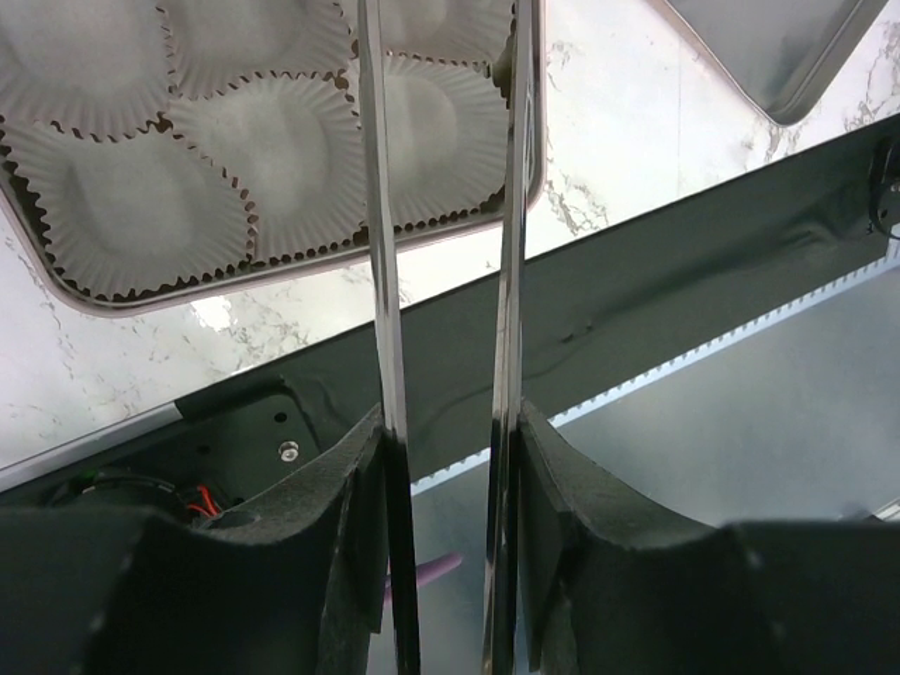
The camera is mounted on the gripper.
How far apart sideways are the gripper tips and the tray at x=20, y=210, and in what direction? Tell me briefly.
=> That's 135 mm left.
